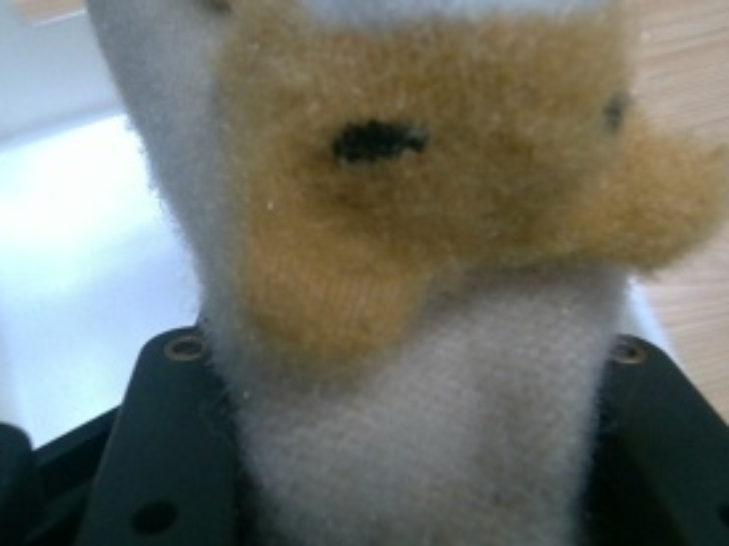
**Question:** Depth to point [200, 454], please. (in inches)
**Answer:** 2.5 in.

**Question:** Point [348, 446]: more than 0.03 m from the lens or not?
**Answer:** yes

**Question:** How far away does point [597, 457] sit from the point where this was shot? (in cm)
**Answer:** That's 7.0 cm.

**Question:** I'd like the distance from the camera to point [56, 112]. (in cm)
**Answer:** Estimated at 24.4 cm.

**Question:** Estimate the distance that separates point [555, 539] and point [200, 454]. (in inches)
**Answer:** Looks like 1.6 in.

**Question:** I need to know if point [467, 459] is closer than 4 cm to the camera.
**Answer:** no

